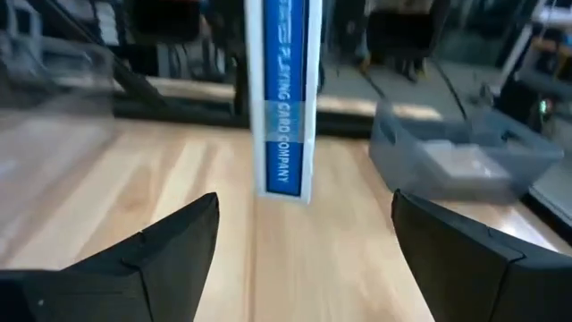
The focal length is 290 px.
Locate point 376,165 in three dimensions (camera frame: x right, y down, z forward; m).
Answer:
(0.131, 0.009, 0.410)

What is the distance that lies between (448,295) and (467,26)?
528.4cm

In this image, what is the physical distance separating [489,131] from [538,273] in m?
0.465

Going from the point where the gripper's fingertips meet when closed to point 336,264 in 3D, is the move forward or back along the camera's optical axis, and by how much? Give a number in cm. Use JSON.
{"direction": "forward", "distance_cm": 15.3}

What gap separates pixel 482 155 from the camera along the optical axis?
33.0cm

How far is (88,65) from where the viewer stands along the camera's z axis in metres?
0.378

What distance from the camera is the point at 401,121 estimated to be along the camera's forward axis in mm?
424

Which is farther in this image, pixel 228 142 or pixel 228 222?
pixel 228 142

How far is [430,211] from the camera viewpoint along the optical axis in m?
0.085

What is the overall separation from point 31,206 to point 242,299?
22.2cm

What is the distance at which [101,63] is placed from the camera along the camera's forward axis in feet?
1.218

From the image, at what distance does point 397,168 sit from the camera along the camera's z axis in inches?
14.00

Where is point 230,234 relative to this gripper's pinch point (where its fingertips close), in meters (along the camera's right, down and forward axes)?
(-0.061, 0.053, 0.166)

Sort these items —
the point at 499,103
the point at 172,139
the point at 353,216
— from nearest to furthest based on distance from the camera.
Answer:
the point at 353,216
the point at 172,139
the point at 499,103

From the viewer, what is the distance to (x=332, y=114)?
50.7cm

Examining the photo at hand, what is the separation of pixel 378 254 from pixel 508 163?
19.9 cm

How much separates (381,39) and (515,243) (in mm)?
137

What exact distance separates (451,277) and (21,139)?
0.319m

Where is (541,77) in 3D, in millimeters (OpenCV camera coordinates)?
(2511, -795, 2806)

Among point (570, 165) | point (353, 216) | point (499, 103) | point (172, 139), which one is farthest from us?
point (499, 103)

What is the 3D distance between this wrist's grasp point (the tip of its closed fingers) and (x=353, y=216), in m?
0.224

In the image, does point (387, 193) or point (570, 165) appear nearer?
point (387, 193)

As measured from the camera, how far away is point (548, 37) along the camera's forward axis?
2.917 meters

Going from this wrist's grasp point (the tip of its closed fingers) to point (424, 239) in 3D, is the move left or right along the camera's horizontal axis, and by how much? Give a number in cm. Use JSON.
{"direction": "right", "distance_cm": 3.1}

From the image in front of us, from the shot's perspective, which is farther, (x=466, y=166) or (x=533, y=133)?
(x=533, y=133)

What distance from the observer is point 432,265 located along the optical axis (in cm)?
8.3

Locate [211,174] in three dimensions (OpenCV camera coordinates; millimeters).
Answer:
(-87, 19, 350)
